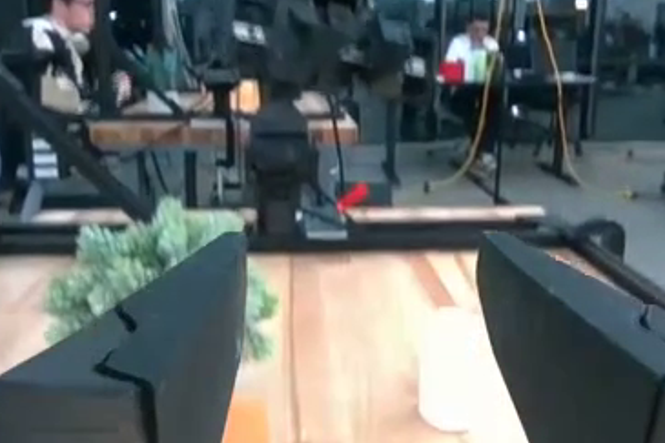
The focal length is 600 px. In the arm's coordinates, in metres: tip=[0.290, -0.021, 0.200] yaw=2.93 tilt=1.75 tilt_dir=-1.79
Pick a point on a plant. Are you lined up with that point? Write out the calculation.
Plant: pixel (126, 257)
Going straight down, the gripper lands: below the image
Error right in the image ≈ -0.128 m
Error up in the image ≈ 0.238 m
Image right, in the arm's axes = (cos(yaw), sin(yaw)) = (cos(2.93), sin(2.93)) = (-0.978, 0.210)
Image up, in the arm's axes = (-sin(yaw), cos(yaw)) = (-0.210, -0.978)
Move = error right × image right + error up × image up = -0.128 × (-0.978, 0.210) + 0.238 × (-0.210, -0.978) = (0.075, -0.260) m
Goal = tip + move = (0.290, -0.021) + (0.075, -0.260) = (0.365, -0.281) m
Distance to move = √(0.075² + (-0.260)²) = 0.271 m
Lined up (within 0.02 m)? 0.271 ≥ 0.02, so no
